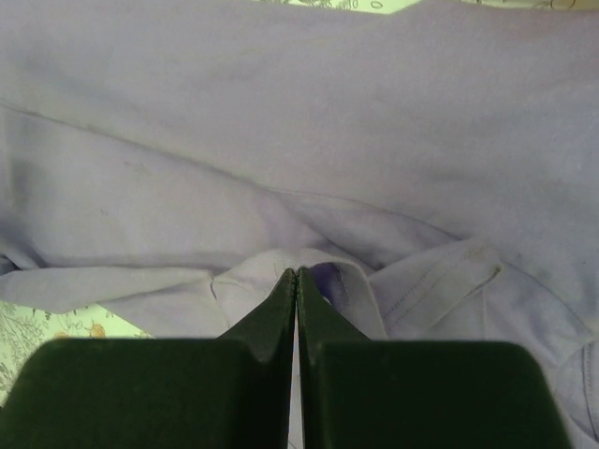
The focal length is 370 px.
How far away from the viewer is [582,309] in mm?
168

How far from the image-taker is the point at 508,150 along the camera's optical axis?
0.176 meters

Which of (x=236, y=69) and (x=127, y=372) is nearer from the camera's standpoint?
(x=127, y=372)

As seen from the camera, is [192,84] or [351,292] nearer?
[351,292]

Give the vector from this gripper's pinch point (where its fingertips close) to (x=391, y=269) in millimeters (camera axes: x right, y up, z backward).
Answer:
(49, -2, -43)

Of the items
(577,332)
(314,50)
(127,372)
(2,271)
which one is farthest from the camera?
(2,271)

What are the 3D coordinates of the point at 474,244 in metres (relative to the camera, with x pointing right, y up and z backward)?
(0.086, -0.008, -0.179)

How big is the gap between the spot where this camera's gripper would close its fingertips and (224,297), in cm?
10.0

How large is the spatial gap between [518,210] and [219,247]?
0.181 m

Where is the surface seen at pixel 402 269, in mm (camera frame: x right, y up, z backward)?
(53, -21, -190)

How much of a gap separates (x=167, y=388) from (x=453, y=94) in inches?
7.69

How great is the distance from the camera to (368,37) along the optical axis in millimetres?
201

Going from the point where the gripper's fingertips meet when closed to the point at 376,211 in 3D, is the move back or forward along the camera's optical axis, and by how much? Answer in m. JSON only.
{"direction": "forward", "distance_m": 0.057}

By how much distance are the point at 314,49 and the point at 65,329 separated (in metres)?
0.328

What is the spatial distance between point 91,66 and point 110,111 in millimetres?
44

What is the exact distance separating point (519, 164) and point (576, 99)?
0.035 metres

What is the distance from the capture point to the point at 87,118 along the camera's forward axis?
0.304 m

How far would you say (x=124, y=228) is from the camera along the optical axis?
0.960 ft

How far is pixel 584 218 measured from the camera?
16.5cm

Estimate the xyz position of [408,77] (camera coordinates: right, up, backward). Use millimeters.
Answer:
(57, 80, -193)

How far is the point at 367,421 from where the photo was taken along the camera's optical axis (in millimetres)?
29

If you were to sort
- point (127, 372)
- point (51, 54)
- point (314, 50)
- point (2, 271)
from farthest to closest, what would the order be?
point (2, 271) → point (51, 54) → point (314, 50) → point (127, 372)

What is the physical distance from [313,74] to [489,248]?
137 millimetres

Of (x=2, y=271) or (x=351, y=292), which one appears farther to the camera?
(x=2, y=271)

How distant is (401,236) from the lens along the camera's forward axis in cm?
19.8

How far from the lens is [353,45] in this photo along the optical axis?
0.671ft

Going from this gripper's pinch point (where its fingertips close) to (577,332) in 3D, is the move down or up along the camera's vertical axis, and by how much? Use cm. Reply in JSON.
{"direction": "down", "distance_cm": 3.0}
